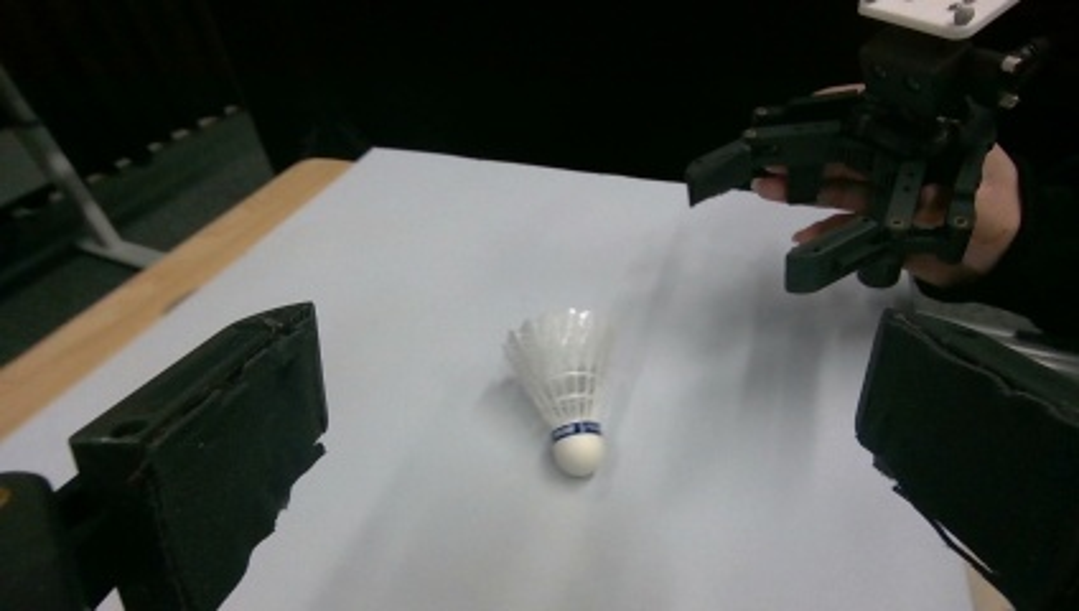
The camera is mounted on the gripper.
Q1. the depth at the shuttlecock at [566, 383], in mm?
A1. The camera is separated from the shuttlecock at [566, 383] by 289 mm.

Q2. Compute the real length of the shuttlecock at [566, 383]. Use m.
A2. Lengthwise, the shuttlecock at [566, 383] comes in at around 0.079 m.

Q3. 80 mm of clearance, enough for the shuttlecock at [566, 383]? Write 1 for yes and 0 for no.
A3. 1

